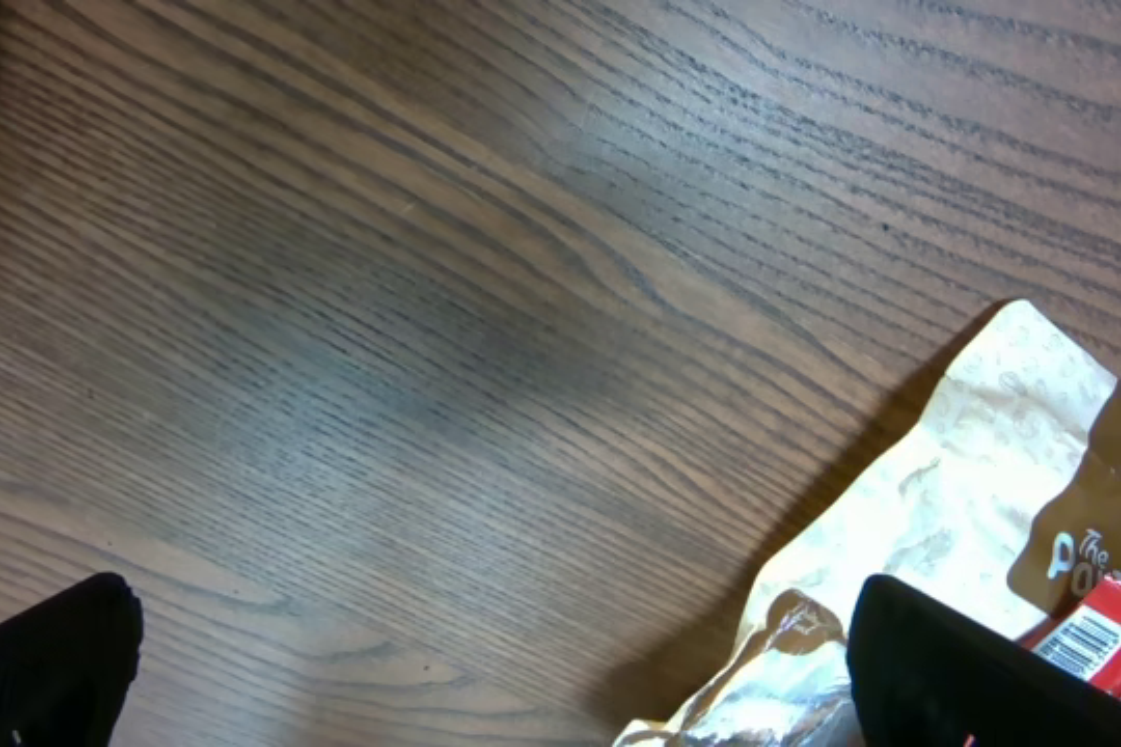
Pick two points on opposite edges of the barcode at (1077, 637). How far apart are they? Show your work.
Real span ≈ 1.6 cm
Opposite edges: (1062, 622), (1103, 663)
Span in pixels = √((1103 − 1062)² + (663 − 622)²) = 58 px
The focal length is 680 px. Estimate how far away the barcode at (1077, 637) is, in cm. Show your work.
Depth = focal length × real span ÷ span in pixels = 680 × 1.6 ÷ 58 = 18.8 cm
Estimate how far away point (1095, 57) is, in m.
0.157
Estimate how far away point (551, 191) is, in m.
0.174
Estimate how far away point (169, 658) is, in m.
0.249
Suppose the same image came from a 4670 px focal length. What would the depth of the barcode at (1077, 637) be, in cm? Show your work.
Depth = focal length × real span ÷ span in pixels = 4670 × 1.6 ÷ 58 = 128.8 cm
